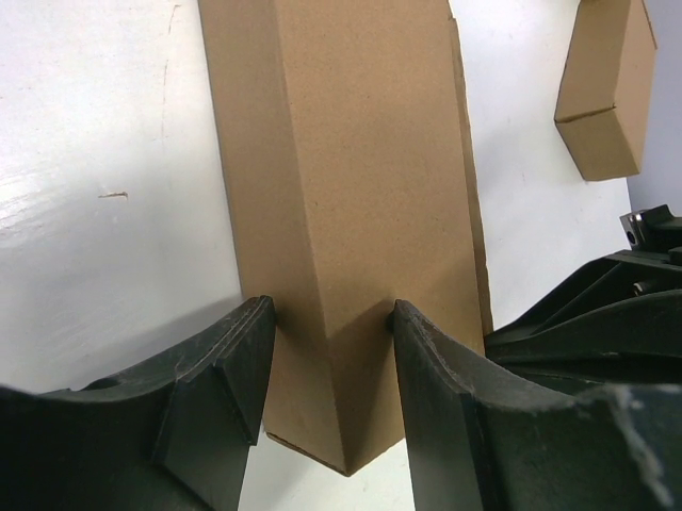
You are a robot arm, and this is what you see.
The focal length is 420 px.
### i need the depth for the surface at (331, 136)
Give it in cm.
Around 13.4cm

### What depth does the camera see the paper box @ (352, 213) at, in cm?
Around 14.0cm

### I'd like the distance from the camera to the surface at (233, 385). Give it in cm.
Around 9.8cm

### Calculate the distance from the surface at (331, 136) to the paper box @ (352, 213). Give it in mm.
Around 26mm

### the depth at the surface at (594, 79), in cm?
Around 38.2cm

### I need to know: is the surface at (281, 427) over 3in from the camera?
Yep

